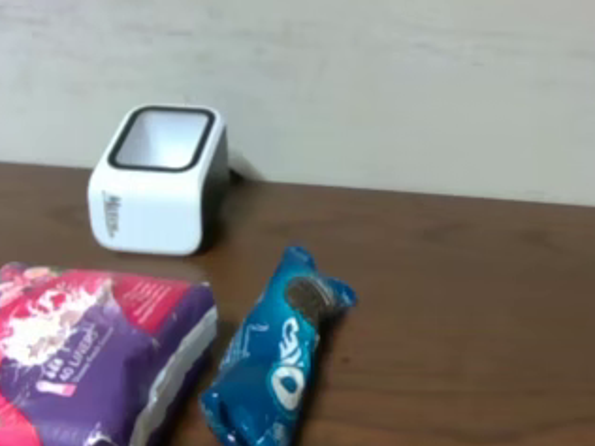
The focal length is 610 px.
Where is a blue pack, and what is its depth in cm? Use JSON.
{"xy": [253, 396], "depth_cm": 30.2}
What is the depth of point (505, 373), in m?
0.377
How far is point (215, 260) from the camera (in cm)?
47.7
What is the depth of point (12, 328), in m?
0.303
